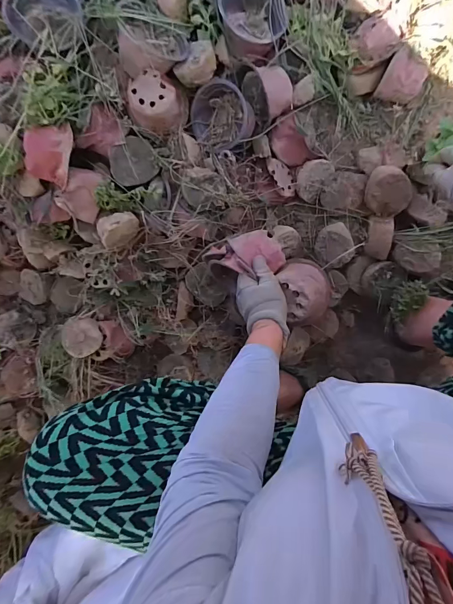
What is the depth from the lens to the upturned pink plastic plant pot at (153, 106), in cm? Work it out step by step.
Opposite edges: (157, 71), (157, 134)
True size across the view ≈ 10.4 cm
Size in pixels = 134 - 71 = 63 px
Focal length ≈ 350 px
Depth = focal length * true size / size in pixels = 350 * 10.4 / 63 = 57.8 cm
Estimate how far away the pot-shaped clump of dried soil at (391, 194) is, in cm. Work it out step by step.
Opposite edges: (388, 165), (388, 217)
True size across the view ≈ 8.7 cm
Size in pixels = 217 - 165 = 52 px
Depth = focal length * true size / size in pixels = 350 * 8.7 / 52 = 58.6 cm
